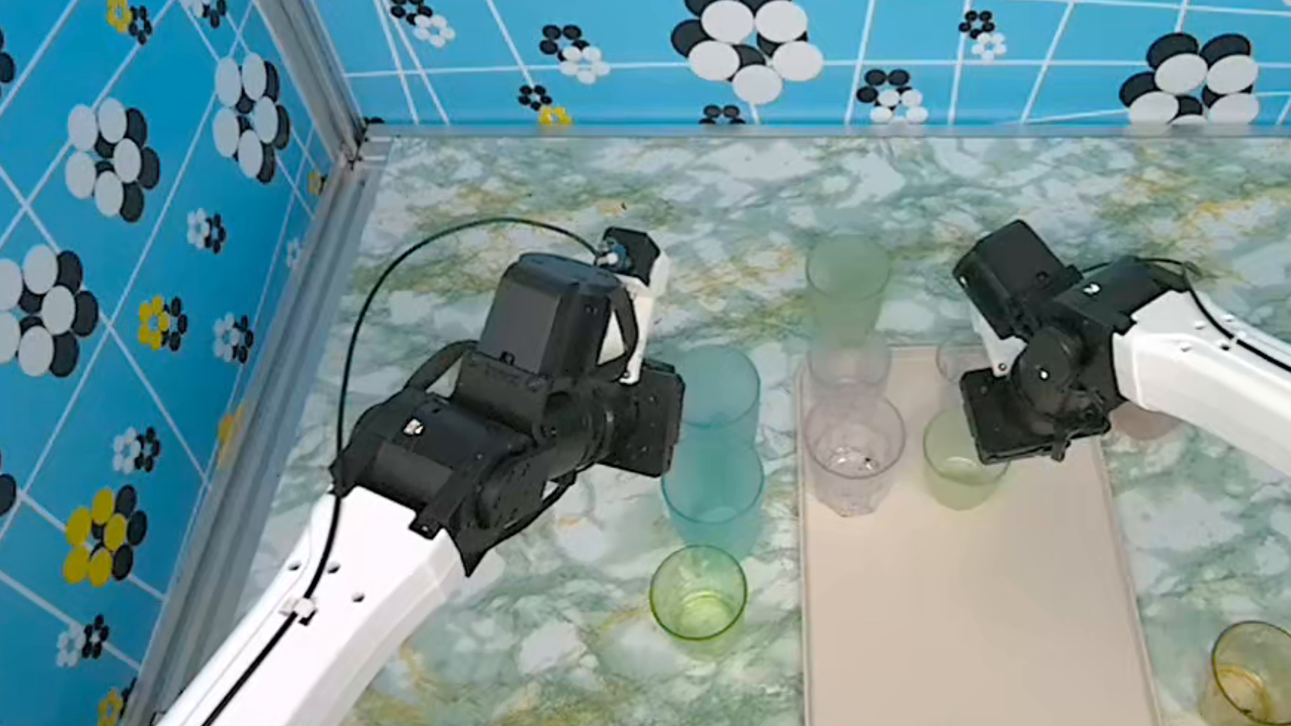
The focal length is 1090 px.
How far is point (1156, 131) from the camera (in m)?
1.269
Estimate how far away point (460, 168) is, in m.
1.199
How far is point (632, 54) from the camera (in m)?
1.198
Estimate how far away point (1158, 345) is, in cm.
61.2
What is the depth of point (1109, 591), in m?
0.913
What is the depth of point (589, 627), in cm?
88.2
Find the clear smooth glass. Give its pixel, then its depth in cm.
(853, 440), 95.7 cm
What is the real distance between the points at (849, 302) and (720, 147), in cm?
30.0
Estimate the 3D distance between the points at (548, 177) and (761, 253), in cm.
25.8
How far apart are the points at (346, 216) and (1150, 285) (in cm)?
88.4
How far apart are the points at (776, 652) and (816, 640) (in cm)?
3.4
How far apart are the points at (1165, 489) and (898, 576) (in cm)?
25.2
